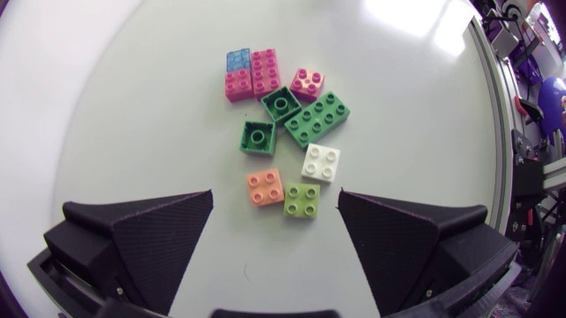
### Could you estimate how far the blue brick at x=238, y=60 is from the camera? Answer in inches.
Depth: 9.2 inches.

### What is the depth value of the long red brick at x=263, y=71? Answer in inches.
That's 8.7 inches.

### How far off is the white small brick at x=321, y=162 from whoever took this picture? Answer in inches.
The white small brick at x=321, y=162 sits about 7.2 inches away.

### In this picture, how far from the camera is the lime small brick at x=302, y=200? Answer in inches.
Roughly 6.9 inches from the viewpoint.

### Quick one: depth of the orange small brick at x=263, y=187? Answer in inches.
Looks like 7.3 inches.

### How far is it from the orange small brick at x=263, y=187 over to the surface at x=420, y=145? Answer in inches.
Looks like 7.2 inches.

